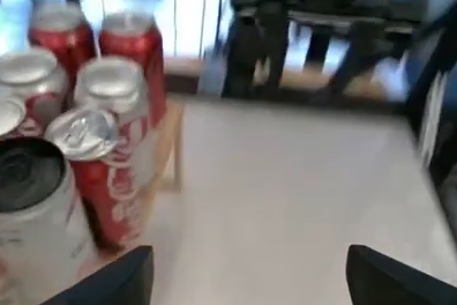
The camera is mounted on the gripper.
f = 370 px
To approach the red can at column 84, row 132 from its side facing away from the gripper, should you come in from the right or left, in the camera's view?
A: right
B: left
B
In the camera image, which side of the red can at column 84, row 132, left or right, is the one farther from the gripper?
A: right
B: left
B
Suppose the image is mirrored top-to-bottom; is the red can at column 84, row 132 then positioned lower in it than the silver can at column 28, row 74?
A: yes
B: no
B
